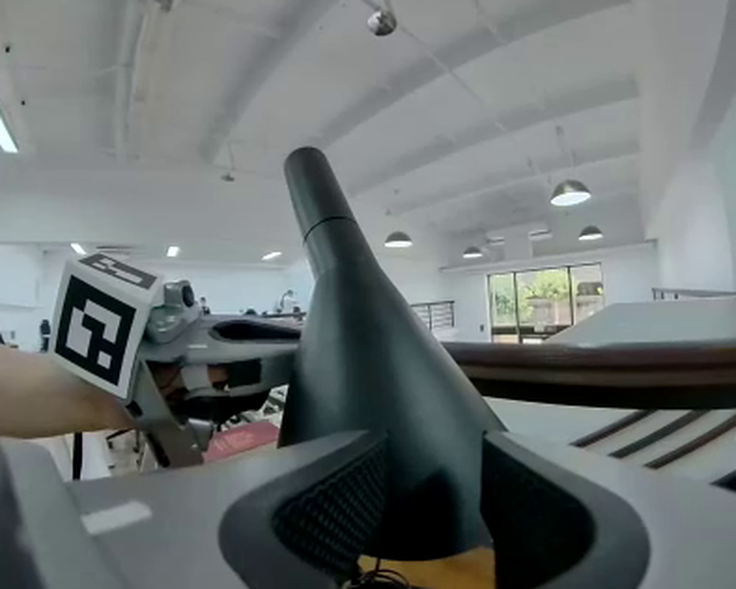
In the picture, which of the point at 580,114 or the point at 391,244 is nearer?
the point at 580,114

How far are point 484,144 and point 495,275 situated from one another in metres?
3.526

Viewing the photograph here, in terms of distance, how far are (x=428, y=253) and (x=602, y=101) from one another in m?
4.562

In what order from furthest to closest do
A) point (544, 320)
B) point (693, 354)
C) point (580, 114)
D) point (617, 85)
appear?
point (544, 320) → point (580, 114) → point (617, 85) → point (693, 354)

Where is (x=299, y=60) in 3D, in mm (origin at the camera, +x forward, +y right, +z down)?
(2566, -850, -2477)

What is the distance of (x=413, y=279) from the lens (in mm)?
6436

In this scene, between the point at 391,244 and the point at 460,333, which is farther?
the point at 460,333

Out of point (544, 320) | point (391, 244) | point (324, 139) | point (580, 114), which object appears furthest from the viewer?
point (544, 320)

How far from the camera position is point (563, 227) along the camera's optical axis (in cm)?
545.4

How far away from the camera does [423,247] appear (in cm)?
636.0

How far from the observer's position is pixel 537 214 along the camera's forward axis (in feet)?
18.621

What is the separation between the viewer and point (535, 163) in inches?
165.10

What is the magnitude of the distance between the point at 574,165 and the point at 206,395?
18.569 ft

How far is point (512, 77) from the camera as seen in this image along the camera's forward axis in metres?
2.546

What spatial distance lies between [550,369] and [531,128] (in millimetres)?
4472

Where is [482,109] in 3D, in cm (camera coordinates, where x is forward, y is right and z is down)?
(323.2, 147.2, -258.4)

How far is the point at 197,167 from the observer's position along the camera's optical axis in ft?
13.726

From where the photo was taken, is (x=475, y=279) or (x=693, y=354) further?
(x=475, y=279)

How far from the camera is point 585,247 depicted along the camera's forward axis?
514.9 cm

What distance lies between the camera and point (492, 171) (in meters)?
4.646

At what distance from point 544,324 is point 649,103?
516.7 cm

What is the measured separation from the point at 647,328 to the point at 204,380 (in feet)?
6.099

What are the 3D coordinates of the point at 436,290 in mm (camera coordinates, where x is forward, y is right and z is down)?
(6534, 1605, -91)
